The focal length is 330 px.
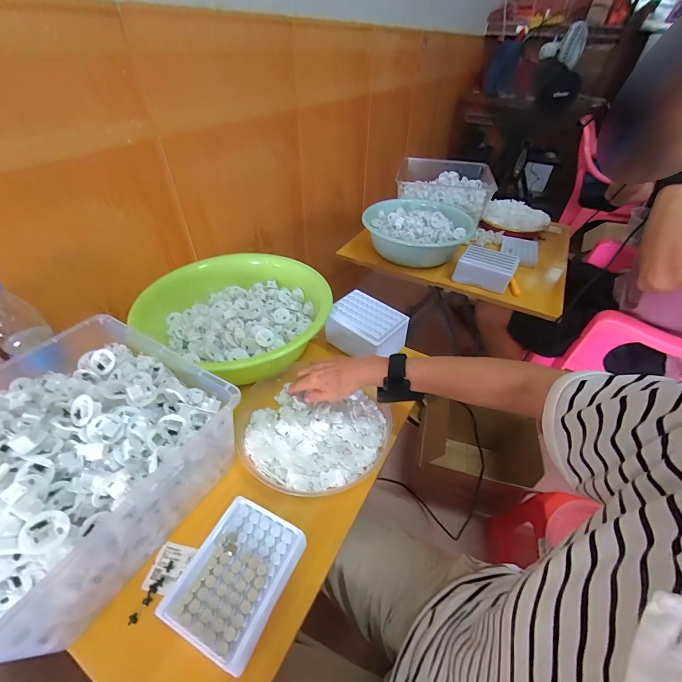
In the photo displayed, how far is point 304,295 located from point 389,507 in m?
0.616

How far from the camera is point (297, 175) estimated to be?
107.6cm

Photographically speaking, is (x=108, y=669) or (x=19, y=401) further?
(x=19, y=401)

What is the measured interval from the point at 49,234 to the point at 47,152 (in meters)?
0.121

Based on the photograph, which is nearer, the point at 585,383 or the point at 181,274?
the point at 585,383

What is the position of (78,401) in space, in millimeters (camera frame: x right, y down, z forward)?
(-291, 67, 367)

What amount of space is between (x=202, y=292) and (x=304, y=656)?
613mm

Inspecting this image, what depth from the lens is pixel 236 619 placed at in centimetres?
32.6

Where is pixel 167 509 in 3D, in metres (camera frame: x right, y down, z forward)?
(-0.201, 0.195, 0.382)

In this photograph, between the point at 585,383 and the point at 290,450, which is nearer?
the point at 585,383

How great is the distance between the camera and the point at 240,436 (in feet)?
1.635

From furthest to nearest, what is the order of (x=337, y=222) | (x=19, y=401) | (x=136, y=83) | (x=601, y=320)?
1. (x=337, y=222)
2. (x=601, y=320)
3. (x=136, y=83)
4. (x=19, y=401)

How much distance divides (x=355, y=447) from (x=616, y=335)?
0.705 meters

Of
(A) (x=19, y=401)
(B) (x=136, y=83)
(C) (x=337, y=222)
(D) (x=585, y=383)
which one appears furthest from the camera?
(C) (x=337, y=222)

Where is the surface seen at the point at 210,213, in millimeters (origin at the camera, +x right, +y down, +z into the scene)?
(-337, -329, 856)

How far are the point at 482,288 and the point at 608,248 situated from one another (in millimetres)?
575

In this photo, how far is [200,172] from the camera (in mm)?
752

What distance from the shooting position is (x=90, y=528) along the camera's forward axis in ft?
1.060

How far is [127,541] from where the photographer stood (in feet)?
1.125

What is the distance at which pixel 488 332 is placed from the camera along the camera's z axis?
3.112 feet

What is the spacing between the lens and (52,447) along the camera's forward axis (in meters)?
0.348

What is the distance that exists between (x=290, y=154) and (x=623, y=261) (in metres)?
1.074

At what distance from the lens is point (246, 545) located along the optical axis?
376mm
